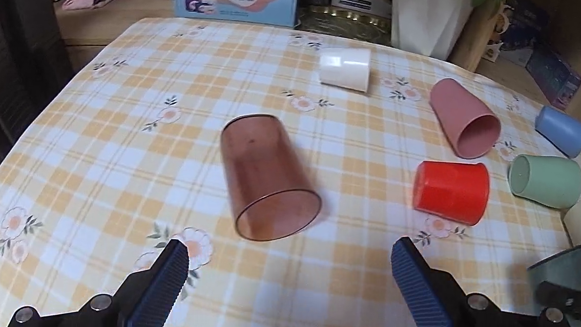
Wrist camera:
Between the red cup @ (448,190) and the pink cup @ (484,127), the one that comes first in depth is the red cup.
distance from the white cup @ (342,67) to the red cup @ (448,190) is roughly 8 inches
